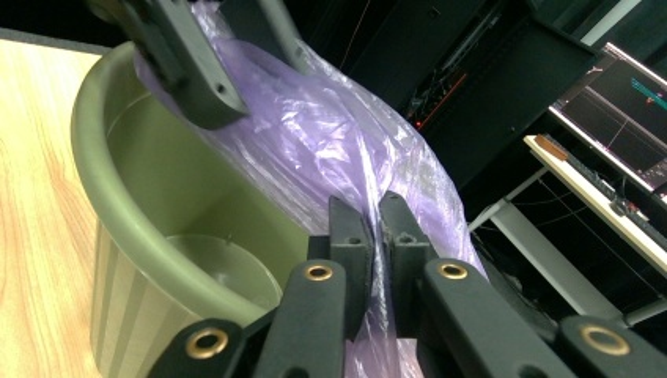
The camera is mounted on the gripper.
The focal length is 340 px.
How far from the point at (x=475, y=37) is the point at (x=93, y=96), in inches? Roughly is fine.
81 in

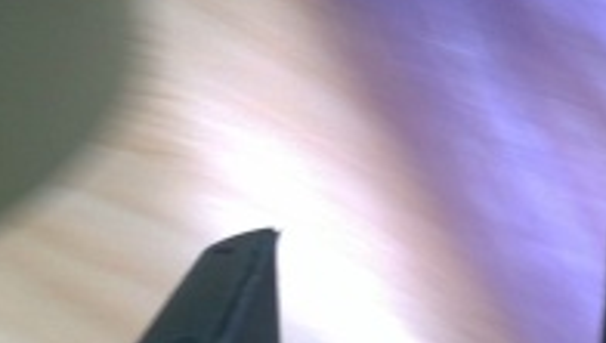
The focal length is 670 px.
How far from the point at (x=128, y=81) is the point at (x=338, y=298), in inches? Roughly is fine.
3 in

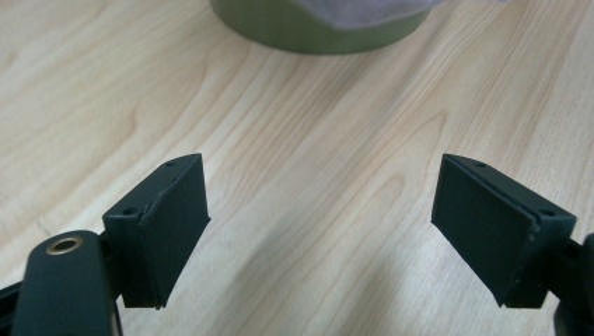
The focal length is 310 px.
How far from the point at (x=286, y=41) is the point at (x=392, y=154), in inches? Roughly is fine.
3 in

